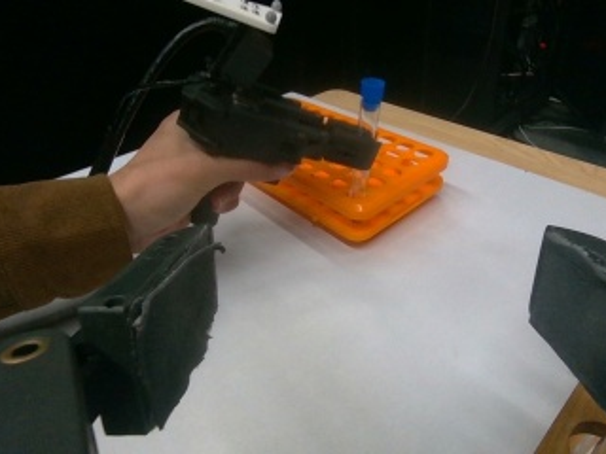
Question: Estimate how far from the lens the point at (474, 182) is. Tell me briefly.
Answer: Roughly 41.3 centimetres.

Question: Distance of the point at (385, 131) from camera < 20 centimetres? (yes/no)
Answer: no

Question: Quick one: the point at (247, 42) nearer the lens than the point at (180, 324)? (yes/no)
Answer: no

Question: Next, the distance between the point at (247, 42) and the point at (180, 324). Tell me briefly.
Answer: ~21.2 centimetres

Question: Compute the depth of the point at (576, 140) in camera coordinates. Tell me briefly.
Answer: The camera is 169.6 centimetres from the point at (576, 140).

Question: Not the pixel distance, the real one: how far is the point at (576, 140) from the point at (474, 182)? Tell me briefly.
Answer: They're about 166.7 centimetres apart.

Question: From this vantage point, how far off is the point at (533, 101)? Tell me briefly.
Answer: Looks like 181.8 centimetres.

